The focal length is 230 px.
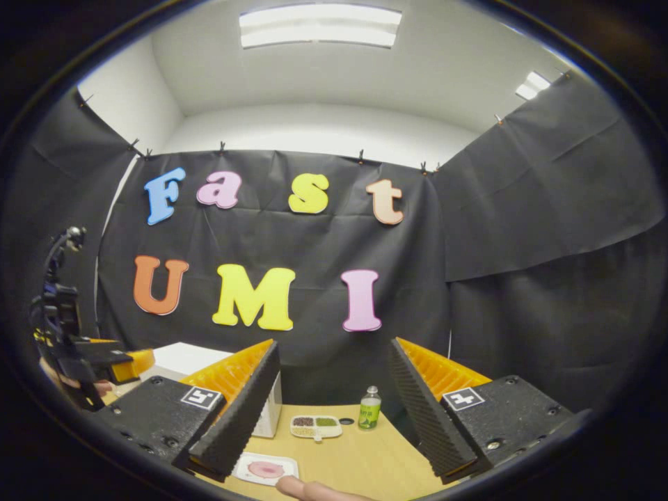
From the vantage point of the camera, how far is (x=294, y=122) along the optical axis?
4.747 ft

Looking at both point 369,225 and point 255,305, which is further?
point 369,225

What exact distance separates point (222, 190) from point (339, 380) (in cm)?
111.1

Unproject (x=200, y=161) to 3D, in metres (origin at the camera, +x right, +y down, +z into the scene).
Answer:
(-0.718, -0.549, 0.947)

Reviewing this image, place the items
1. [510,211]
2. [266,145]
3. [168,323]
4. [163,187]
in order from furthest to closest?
[266,145]
[163,187]
[168,323]
[510,211]

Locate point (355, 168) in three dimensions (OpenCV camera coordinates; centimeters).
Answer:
(11.6, -49.0, 108.7)

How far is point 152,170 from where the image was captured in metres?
0.814

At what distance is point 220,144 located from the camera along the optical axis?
100.4 centimetres

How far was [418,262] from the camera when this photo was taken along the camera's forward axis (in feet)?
3.035

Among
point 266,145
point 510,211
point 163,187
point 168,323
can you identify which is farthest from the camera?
point 266,145

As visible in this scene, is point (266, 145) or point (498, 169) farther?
point (266, 145)

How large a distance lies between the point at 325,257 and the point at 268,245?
250 mm

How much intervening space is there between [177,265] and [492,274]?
1.280 meters

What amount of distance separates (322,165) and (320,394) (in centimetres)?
121.0

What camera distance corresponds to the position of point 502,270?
23.86 inches

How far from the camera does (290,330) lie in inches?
31.78

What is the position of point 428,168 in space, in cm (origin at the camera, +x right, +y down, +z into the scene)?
(56.9, -56.0, 115.7)

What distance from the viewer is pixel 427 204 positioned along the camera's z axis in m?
1.028

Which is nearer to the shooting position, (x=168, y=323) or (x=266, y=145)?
(x=168, y=323)

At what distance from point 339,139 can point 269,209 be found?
900mm

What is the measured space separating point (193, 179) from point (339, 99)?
160.4 centimetres

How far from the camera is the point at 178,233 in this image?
84.1 centimetres

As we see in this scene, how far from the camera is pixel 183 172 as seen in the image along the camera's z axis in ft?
2.940
